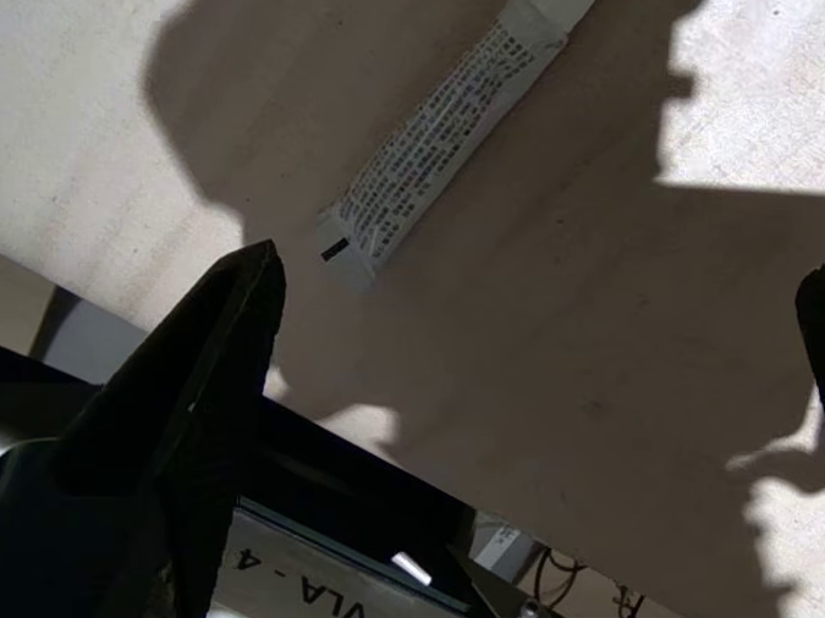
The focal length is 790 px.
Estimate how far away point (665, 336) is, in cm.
16.0
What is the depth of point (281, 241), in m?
0.16
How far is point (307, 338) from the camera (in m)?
0.17
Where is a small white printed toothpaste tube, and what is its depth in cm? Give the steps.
Location: (458, 116)
Endpoints: (435, 89), (489, 133)
Apparent span = sqrt((489 - 435)^2 + (133 - 89)^2) = 70 px
Actual span ≈ 1.2 cm
Depth = focal length * actual span / apparent span = 790 * 1.2 / 70 = 13.5 cm
